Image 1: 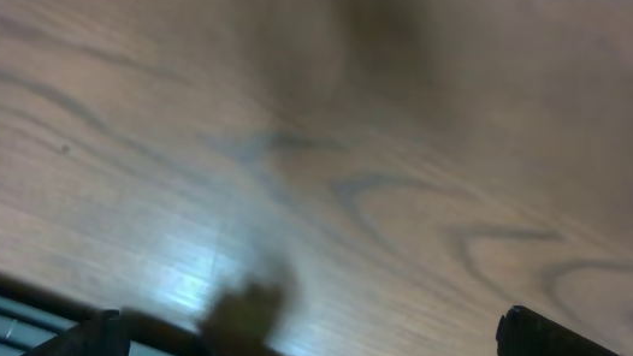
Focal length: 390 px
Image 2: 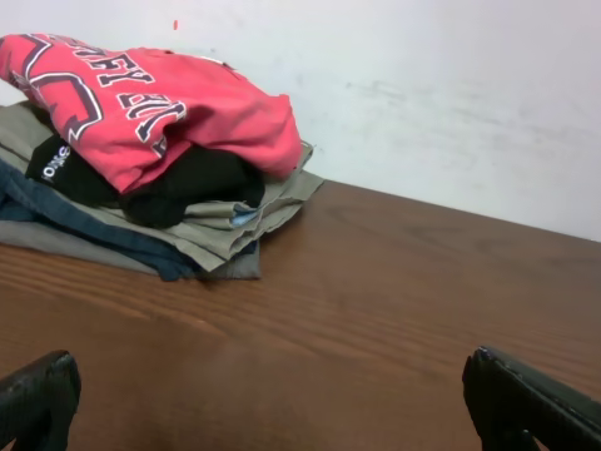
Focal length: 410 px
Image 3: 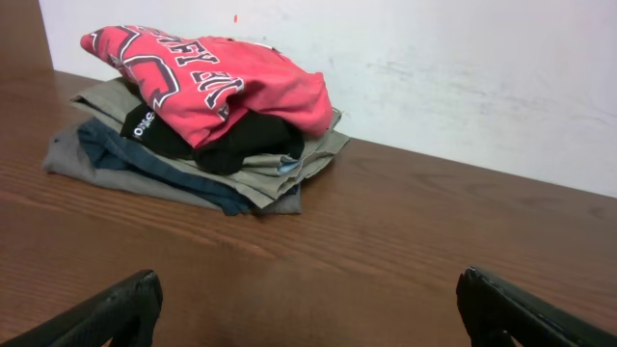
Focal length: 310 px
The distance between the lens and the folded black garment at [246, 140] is 34.6 cm.
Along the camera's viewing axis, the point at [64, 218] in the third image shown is 31.1 cm out.
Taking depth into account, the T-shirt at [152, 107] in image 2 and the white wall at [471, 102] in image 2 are 43.3 cm apart.
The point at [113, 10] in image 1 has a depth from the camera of 32.0 cm.
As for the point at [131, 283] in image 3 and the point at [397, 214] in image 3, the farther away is the point at [397, 214] in image 3.
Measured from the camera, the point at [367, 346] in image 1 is 33.5 cm away.
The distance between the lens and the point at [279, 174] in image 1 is 33.1 cm.
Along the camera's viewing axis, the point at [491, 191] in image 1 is 35.2 cm out.
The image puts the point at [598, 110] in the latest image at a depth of 54.9 cm.
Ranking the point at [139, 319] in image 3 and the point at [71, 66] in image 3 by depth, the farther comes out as the point at [71, 66] in image 3.
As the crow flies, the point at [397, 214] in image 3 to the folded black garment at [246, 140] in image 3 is 22.8 cm.
